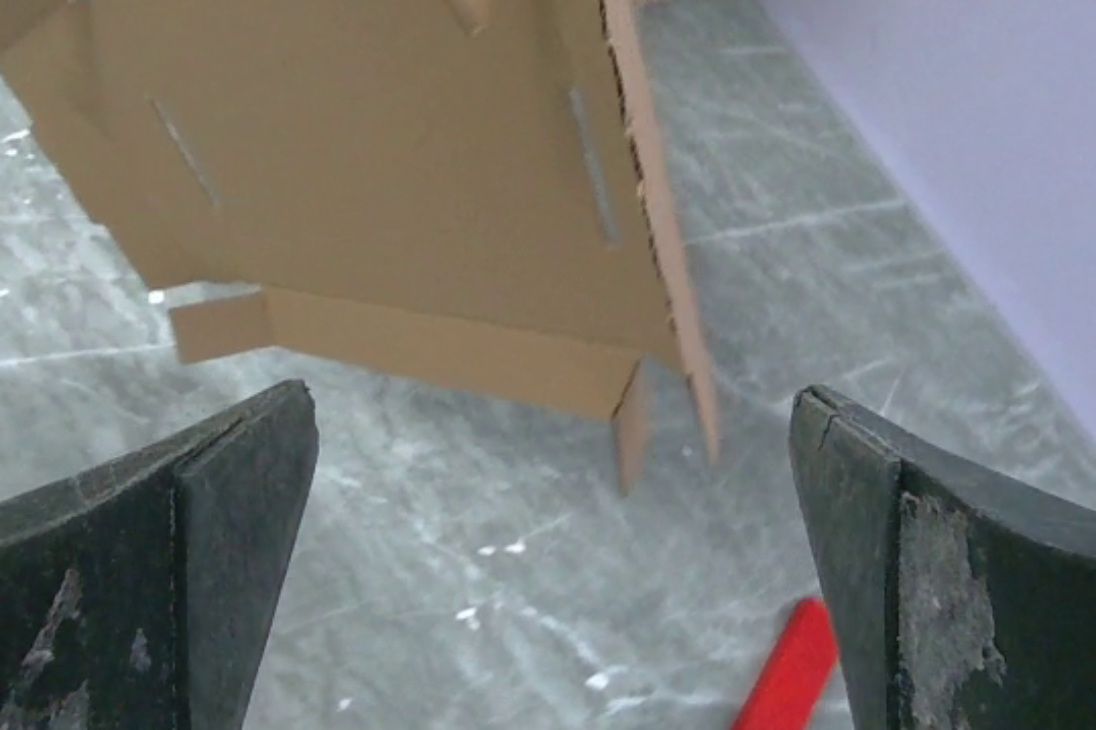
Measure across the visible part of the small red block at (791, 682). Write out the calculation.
Physical size ≈ 3.2 cm
Edges: (764, 669), (818, 696)
Apparent size = √((818 - 764)² + (696 - 669)²) = 60 px
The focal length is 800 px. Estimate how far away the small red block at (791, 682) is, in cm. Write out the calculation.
Distance from the camera = focal length × physical size / apparent size = 800 × 3.2 / 60 = 42.7 cm
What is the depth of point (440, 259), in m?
0.295
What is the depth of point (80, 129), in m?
0.325
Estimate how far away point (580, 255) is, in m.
0.258
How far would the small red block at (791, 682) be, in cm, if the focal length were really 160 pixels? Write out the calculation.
Distance from the camera = focal length × physical size / apparent size = 160 × 3.2 / 60 = 8.5 cm
